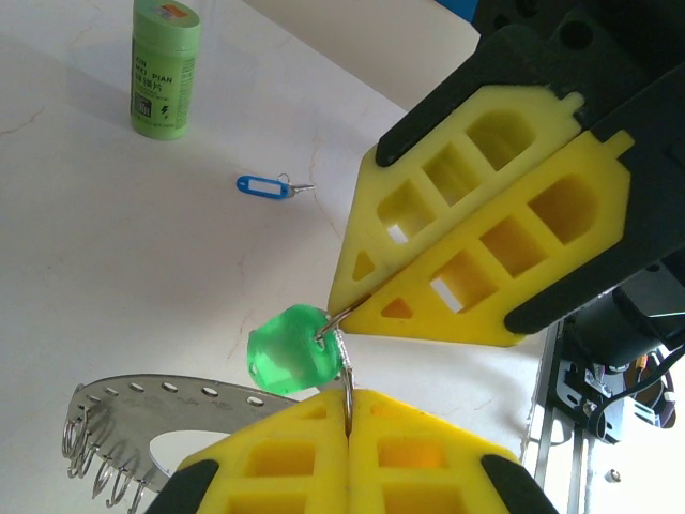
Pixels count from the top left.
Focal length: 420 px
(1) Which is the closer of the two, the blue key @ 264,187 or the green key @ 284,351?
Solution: The green key
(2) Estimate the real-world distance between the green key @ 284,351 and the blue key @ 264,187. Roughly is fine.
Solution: Approximately 0.31 meters
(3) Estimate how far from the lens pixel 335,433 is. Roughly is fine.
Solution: Approximately 0.07 meters
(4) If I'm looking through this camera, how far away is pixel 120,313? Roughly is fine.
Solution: Approximately 0.27 meters
